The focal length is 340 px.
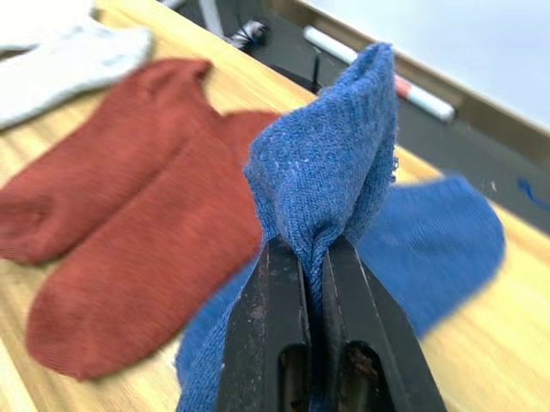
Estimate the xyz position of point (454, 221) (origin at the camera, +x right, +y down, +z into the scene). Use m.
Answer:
(0.093, 0.008, 0.176)

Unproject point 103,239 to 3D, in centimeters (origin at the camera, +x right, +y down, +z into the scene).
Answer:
(-9.8, 1.9, 18.8)

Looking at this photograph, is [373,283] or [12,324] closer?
[373,283]

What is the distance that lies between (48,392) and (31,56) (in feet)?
0.857

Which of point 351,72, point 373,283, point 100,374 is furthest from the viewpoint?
point 100,374

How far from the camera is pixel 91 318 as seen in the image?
0.169 meters

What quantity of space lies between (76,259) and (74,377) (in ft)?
0.199

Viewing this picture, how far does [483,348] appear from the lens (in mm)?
149

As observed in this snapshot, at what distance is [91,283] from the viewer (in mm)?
176

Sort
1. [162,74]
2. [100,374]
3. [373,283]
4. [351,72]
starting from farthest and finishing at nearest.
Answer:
1. [162,74]
2. [100,374]
3. [351,72]
4. [373,283]

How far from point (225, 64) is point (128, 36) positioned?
0.300ft

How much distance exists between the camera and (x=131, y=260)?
18.0 centimetres

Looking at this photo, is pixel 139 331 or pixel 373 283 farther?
pixel 139 331

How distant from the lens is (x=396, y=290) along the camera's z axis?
162 millimetres

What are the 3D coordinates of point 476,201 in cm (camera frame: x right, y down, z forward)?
(10.7, -0.2, 17.9)

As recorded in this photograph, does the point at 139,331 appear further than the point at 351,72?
Yes

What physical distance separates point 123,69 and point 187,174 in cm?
12.3

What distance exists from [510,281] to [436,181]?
0.200 ft

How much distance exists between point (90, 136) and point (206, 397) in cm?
20.4

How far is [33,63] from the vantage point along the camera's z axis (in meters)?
0.269

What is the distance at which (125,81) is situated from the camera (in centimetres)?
25.1

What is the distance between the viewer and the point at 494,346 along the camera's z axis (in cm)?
14.9

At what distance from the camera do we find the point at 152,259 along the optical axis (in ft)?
0.589
